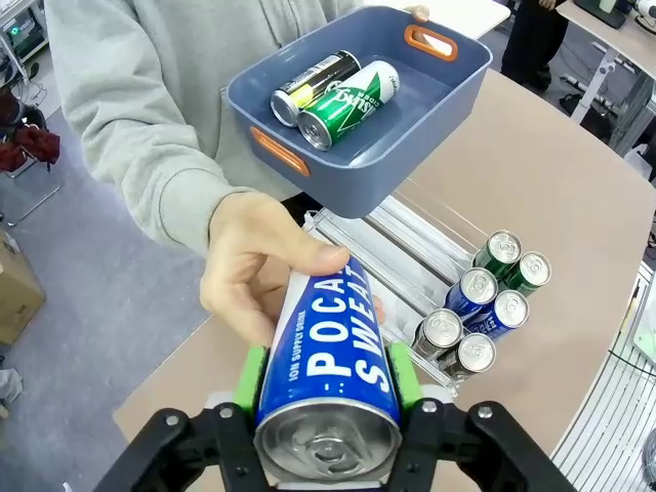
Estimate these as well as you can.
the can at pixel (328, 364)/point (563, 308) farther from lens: point (563, 308)
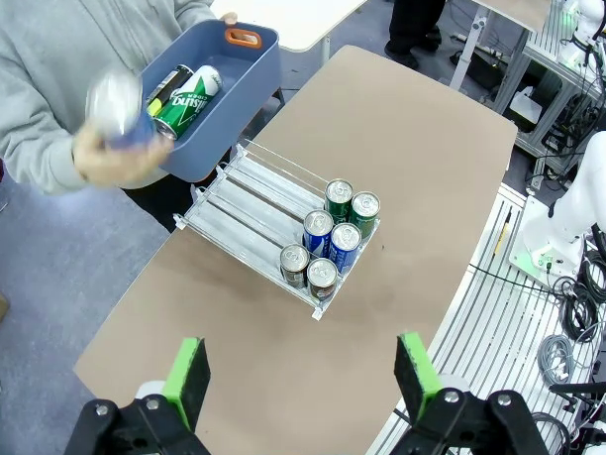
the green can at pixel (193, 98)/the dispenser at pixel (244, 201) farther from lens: the dispenser
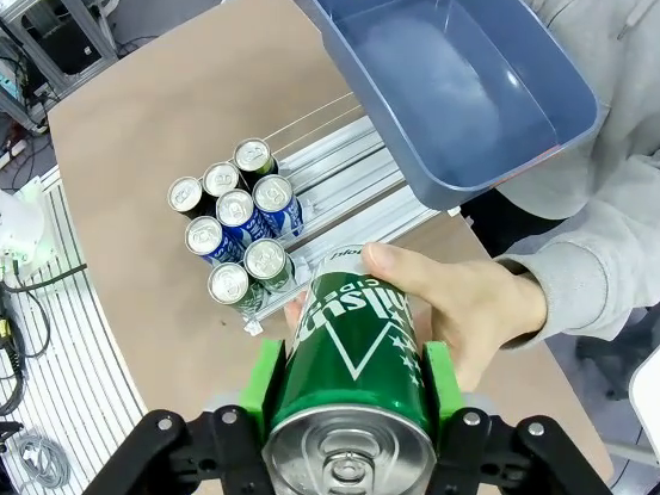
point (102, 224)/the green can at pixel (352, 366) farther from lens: point (102, 224)
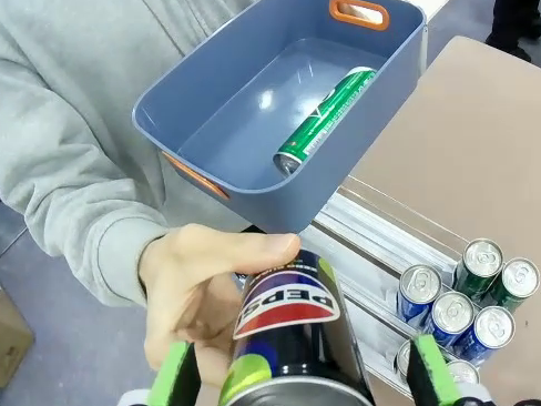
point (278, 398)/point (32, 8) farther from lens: point (32, 8)
